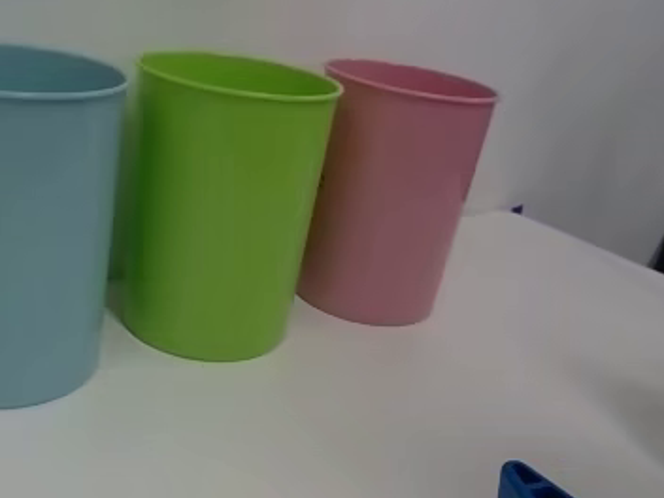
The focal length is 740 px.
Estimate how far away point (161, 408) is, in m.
0.525
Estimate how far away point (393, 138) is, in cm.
60.3
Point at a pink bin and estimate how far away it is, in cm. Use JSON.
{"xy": [398, 166], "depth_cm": 61.3}
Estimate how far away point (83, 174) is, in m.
0.452
